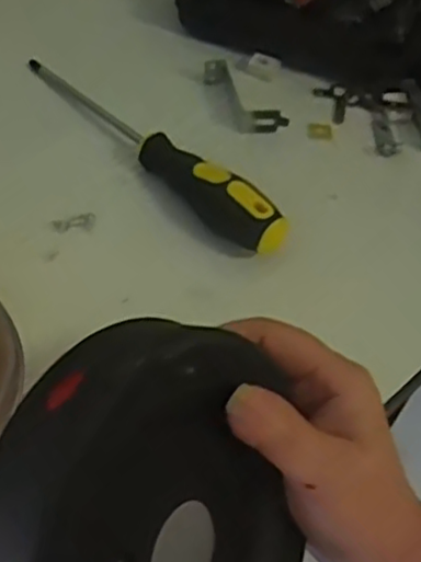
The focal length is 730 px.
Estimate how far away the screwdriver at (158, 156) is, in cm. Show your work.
Opposite edges: (28, 67), (284, 239)
Physical size parallel to the image plane ≈ 18.3 cm
Apparent size = √((284 - 28)² + (239 - 67)²) = 308 px
Depth = focal length · physical size / apparent size = 730 · 18.3 / 308 = 43.4 cm
